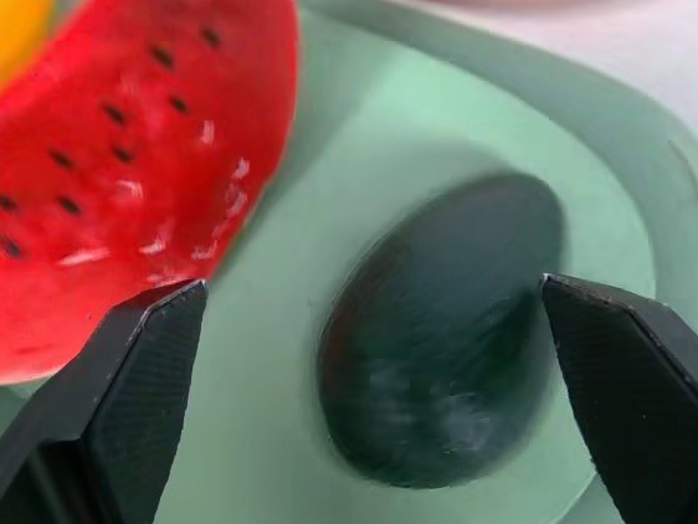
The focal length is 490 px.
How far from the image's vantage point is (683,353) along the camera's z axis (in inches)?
2.70

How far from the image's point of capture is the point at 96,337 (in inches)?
2.68

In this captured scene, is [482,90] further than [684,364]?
Yes

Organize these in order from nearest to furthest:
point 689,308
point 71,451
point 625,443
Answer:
point 71,451
point 625,443
point 689,308

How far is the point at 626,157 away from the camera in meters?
0.14

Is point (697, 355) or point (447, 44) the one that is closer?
point (697, 355)

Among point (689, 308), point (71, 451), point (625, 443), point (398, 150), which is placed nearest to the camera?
point (71, 451)

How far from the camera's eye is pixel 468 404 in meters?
0.10

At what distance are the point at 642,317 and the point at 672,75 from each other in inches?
4.48

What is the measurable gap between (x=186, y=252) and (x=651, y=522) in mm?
117

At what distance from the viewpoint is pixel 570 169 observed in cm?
14.2

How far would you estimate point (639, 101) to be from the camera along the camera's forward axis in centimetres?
14.9

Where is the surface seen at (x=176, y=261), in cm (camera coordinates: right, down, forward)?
(-4.8, 0.0, 13.4)

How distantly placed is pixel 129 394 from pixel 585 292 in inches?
3.01

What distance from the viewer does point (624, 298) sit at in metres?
0.08

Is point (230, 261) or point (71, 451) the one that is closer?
point (71, 451)

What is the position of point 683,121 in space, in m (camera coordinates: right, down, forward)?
(0.096, -0.041, 0.144)

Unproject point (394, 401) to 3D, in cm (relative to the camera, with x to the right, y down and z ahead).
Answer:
(0.9, 2.8, 10.0)

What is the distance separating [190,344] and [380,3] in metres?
0.14

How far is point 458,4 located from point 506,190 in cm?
8.9

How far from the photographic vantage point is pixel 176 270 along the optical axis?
13.6 centimetres

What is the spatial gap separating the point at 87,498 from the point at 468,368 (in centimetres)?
7.2

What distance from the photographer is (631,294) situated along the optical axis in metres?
0.08
